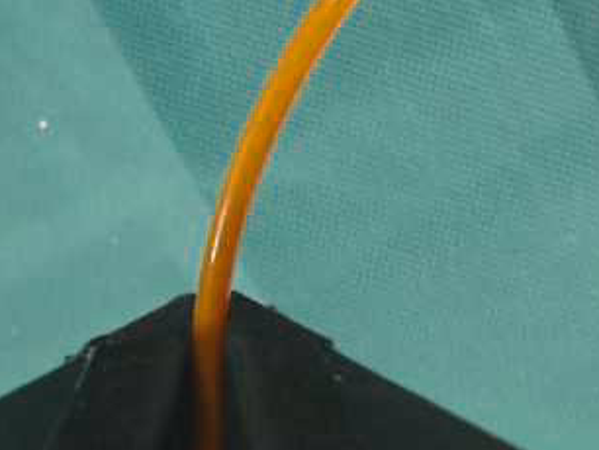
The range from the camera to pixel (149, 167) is 10.5 in.
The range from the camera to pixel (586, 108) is 10.0 in.
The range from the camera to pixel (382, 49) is 10.0 in.
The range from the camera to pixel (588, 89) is 10.0 in.
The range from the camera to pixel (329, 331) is 10.7 in.
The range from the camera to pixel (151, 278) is 10.7 in.
